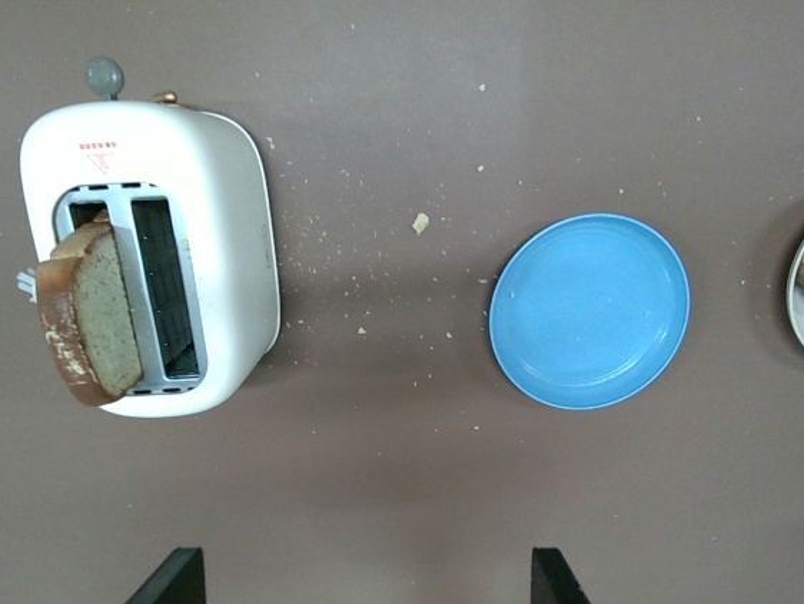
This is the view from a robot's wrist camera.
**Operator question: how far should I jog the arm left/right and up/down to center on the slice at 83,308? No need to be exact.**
Left: 18 centimeters and up: 7 centimeters.

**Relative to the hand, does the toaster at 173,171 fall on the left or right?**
Left.

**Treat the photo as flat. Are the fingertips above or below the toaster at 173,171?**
Below.

